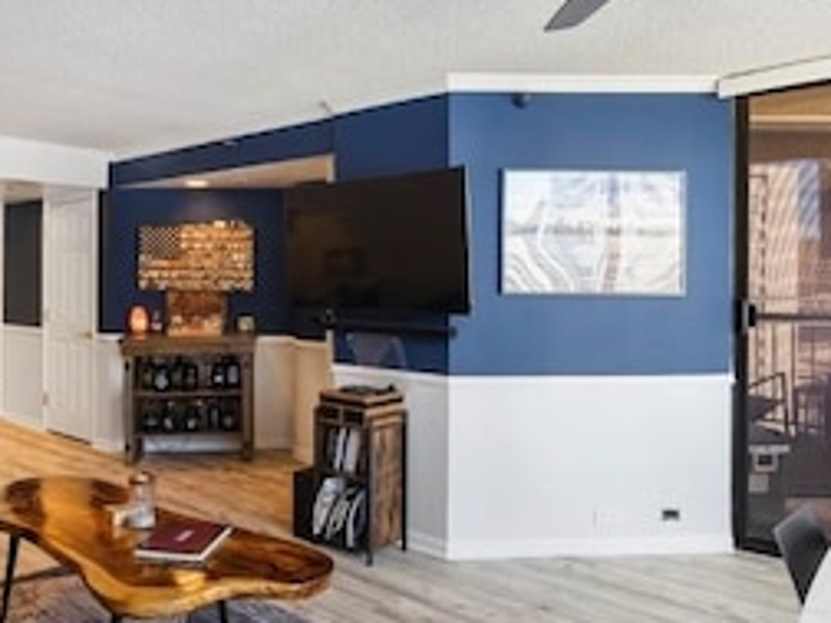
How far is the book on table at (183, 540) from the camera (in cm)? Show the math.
Opposite edges: (136, 543), (224, 543)
Physical size ≈ 28.8 cm
Size in the image = 224 - 136 = 88 px
Focal length ≈ 780 px
Distance from the camera = focal length · physical size / size in the image = 780 · 28.8 / 88 = 255.3 cm
